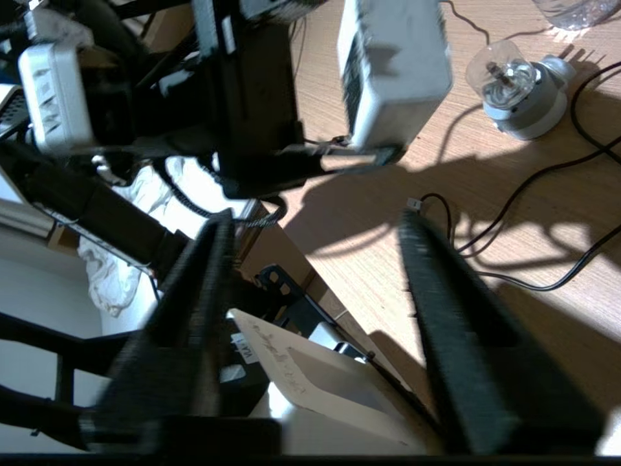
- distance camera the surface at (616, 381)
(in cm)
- About 29.3cm.
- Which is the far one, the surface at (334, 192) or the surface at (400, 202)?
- I think the surface at (334, 192).
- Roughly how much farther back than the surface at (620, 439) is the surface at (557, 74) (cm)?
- It's 9.5cm farther away.
